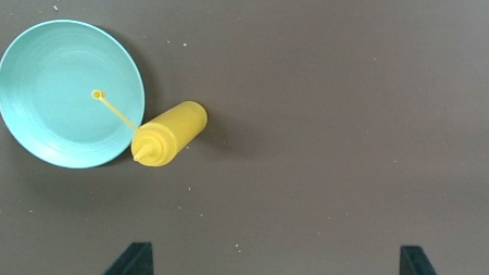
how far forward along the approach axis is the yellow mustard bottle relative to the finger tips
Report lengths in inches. Roughly 11 in.
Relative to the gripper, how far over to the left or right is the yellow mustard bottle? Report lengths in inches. 5 in left.
